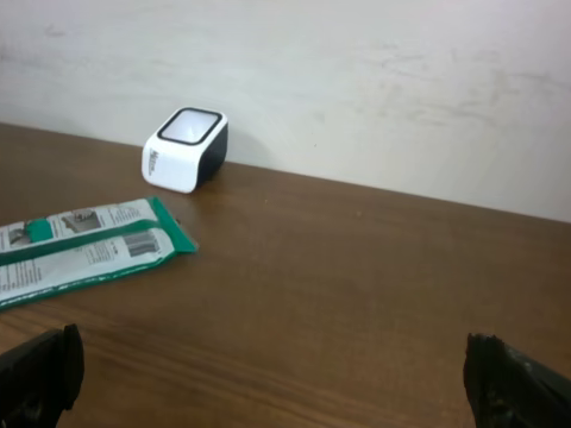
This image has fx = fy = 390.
**Question:** How far does the pale wall at (387, 82) lie from the point of view of this shot (mm)? Reply in plain English.
**Answer:** As far as I can tell, the pale wall at (387, 82) is 554 mm from the camera.

**Question:** How far does the barcode at (138, 243) lie from the point of view of this shot (mm)? Reply in plain English.
**Answer:** As far as I can tell, the barcode at (138, 243) is 389 mm from the camera.

**Question:** How far does pixel (287, 288) lie from the point of view of this shot (mm)? Reply in plain English.
**Answer:** As far as I can tell, pixel (287, 288) is 384 mm from the camera.

**Question:** How far does pixel (62, 64) lie from the point of view of this shot (mm)? Reply in plain English.
**Answer:** As far as I can tell, pixel (62, 64) is 640 mm from the camera.

